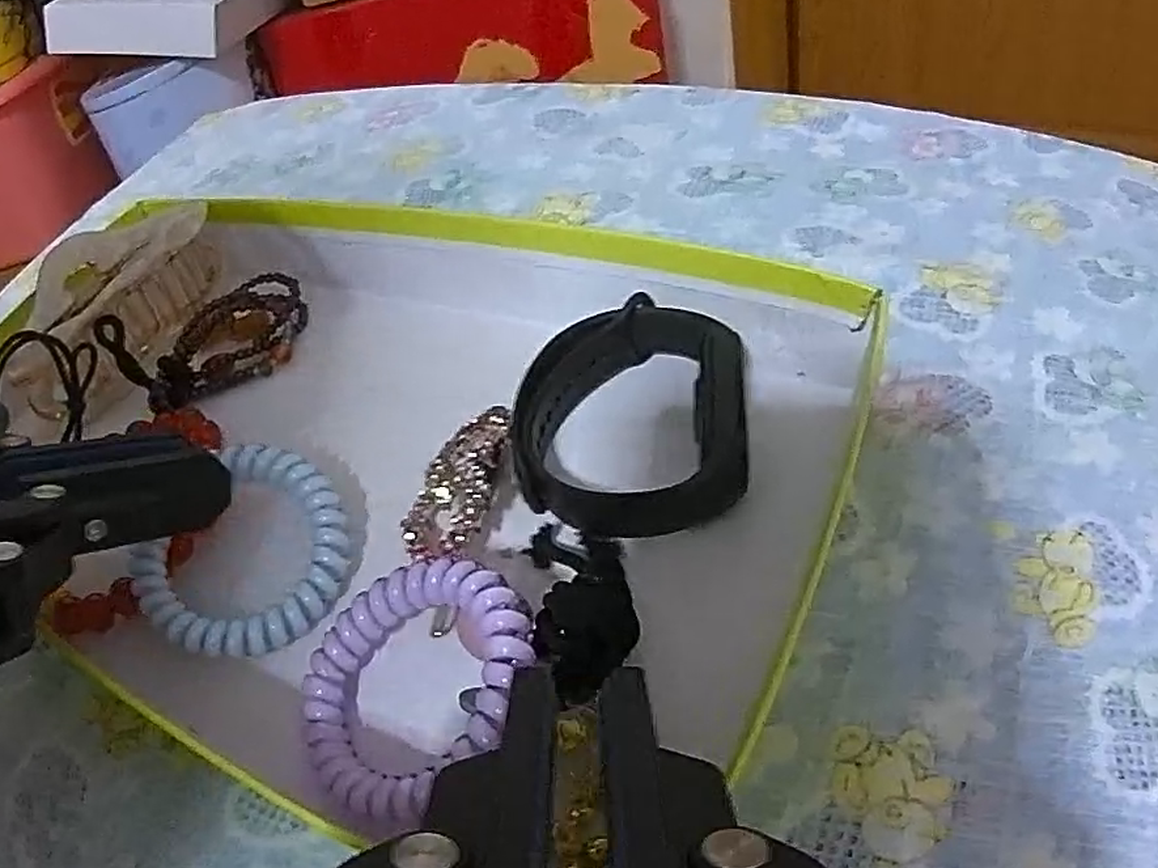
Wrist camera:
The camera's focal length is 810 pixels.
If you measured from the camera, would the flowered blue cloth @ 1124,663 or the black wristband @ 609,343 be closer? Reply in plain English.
Of the flowered blue cloth @ 1124,663 and the black wristband @ 609,343, the shallower in depth is the flowered blue cloth.
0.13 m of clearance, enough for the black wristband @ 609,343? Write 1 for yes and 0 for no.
1
